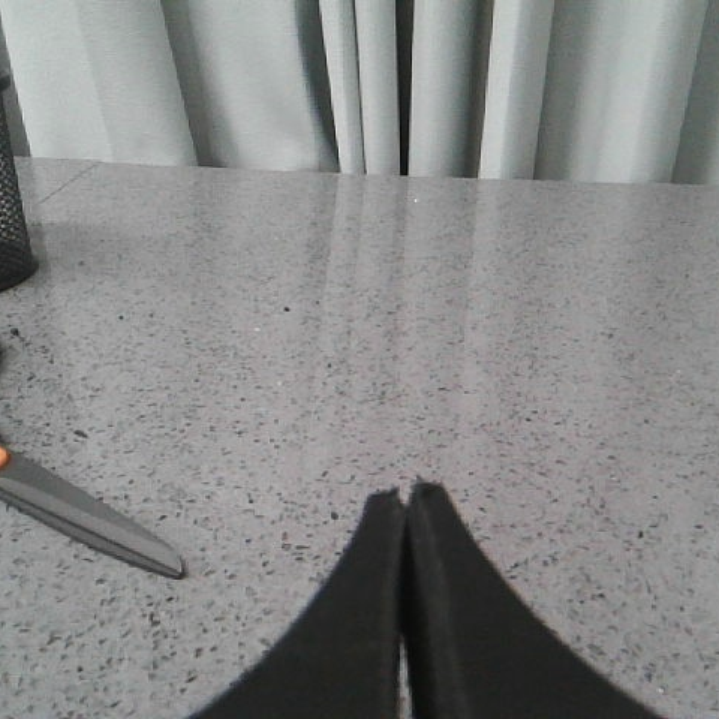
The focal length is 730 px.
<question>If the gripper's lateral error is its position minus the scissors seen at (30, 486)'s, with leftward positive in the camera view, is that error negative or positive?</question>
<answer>negative</answer>
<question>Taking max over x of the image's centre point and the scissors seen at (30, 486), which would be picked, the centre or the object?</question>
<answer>the centre</answer>
